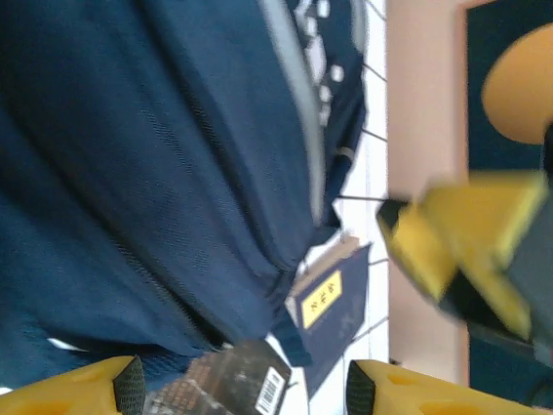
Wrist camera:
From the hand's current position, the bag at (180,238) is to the left.
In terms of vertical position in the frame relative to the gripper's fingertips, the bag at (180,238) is further up.
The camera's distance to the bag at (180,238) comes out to 13.8 centimeters.
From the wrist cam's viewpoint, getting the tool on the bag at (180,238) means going up.
